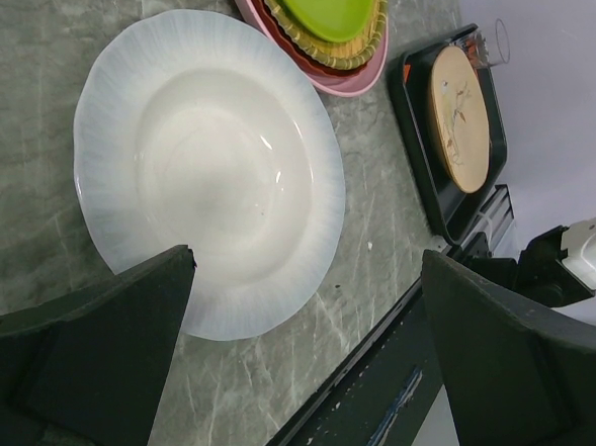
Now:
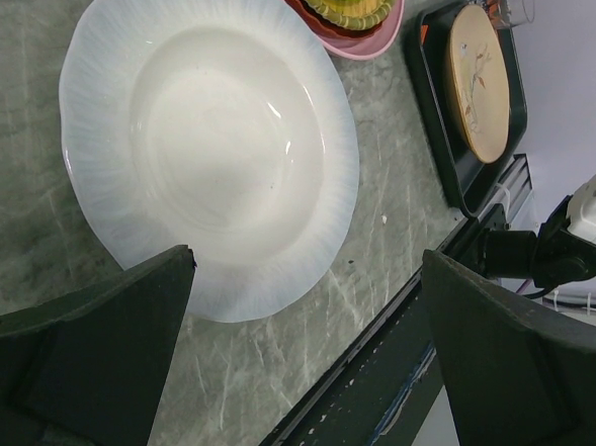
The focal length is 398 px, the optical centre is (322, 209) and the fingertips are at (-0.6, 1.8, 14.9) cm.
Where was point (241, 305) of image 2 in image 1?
[232, 324]
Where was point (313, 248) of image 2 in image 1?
[301, 271]
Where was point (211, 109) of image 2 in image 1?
[208, 141]
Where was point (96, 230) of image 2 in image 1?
[99, 248]
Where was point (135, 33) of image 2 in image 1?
[142, 73]
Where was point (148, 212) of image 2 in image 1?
[148, 233]
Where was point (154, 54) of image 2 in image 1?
[158, 91]
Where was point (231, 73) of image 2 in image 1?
[226, 108]
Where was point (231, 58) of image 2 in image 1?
[227, 94]
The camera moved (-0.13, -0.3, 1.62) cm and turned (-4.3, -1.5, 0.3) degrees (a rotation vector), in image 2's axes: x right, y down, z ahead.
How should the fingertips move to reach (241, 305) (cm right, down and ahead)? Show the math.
Match in image 1: (232, 324)
Lens distortion: small
Without the rotation = (232, 324) rotated by (4.3, 1.5, -0.3) degrees = (245, 292)
Disparity in y = 292 − 305 = -13 px
Pixels from centre = 292 − 209 = 83 px
Depth = (focal length × move down − pixels from centre × move ahead) / disparity = (398 × (-0.3) − 83 × 1.62) / (-13) = (-119.4 − 134.46) / (-13) = -253.86 / (-13) = 19.5 cm
Right of the camera = (x − centre x) × depth / focal length = (241 − 322) × 19.5 / 398 = -4.0 cm
Down from the camera = (y − centre y) × depth / focal length = (305 − 209) × 19.5 / 398 = 4.7 cm
From the fingertips = (right, down, depth) − fingertips = (-4.0, 4.7, 19.5) − (-0.6, 1.8, 14.9) = (-3.4, 2.9, 4.6) cm
If I closed now, would that point be between the fingertips? no
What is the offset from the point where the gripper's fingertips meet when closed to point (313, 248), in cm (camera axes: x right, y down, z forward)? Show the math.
Match in image 1: (301, 271)
Lens distortion: small
Without the rotation = (301, 271) rotated by (4.3, 1.5, -0.3) degrees = (312, 241)
Disparity in y = 241 − 248 = -7 px, too small to triangulate
Estimated depth ≈ 24.6 cm
Right of the camera = (x − centre x) × depth / focal length = (313 − 322) × 24.6 / 398 = -0.6 cm
Down from the camera = (y − centre y) × depth / focal length = (248 − 209) × 24.6 / 398 = 2.4 cm
From the fingertips = (right, down, depth) − fingertips = (-0.6, 2.4, 24.6) − (-0.6, 1.8, 14.9) = (0.0, 0.6, 9.7) cm
If I closed now, would that point be between the fingertips? no
